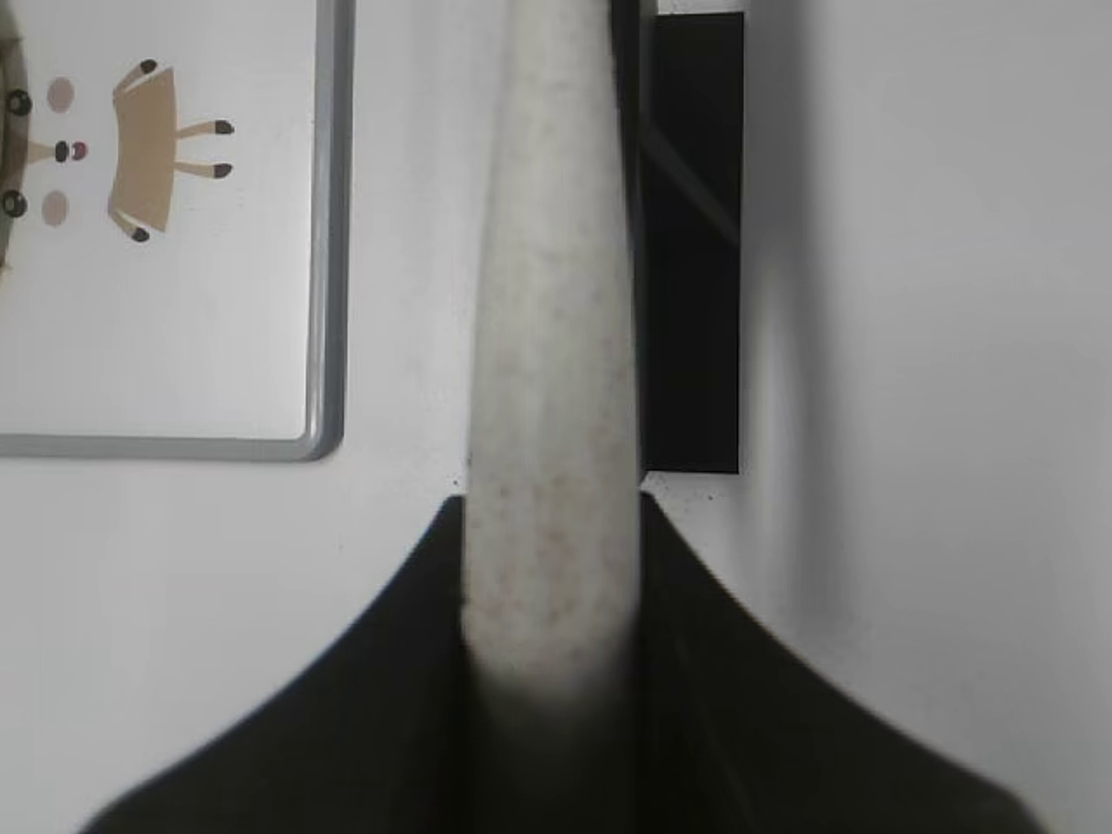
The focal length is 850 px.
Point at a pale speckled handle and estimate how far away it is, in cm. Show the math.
Position in the image: (549, 563)
Endpoints: (473, 403), (635, 403)
Span in pixels = 635 - 473 = 162 px
Physical span ≈ 1.7 cm
Depth = focal length · physical span / span in pixels = 850 · 1.7 / 162 = 8.9 cm
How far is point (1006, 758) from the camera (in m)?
0.28
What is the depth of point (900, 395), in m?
0.28
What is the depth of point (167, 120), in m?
0.32
